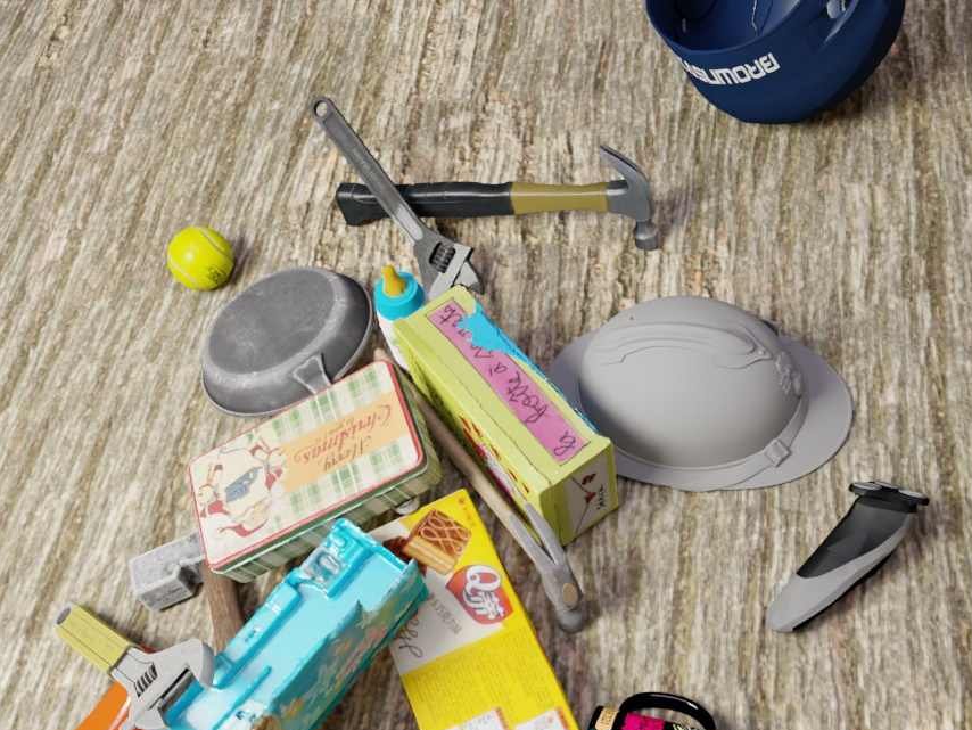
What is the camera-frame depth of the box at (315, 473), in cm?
87.0
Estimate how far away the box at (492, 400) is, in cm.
90.1
